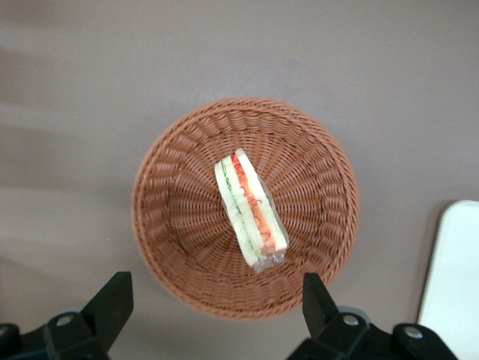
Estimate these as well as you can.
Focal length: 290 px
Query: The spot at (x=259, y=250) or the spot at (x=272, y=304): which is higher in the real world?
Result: the spot at (x=259, y=250)
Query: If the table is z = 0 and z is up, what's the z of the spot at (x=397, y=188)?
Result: 0.0 cm
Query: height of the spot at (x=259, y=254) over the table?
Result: 12.7 cm
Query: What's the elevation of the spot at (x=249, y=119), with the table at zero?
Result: 3.5 cm
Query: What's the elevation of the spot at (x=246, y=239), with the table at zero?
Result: 11.5 cm
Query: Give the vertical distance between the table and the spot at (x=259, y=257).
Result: 12.9 cm
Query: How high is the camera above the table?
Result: 41.9 cm
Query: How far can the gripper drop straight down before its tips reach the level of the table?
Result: 26.3 cm
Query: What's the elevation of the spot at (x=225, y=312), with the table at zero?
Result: 5.3 cm
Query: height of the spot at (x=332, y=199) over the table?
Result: 2.9 cm
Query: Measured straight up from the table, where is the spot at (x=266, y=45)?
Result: 0.0 cm
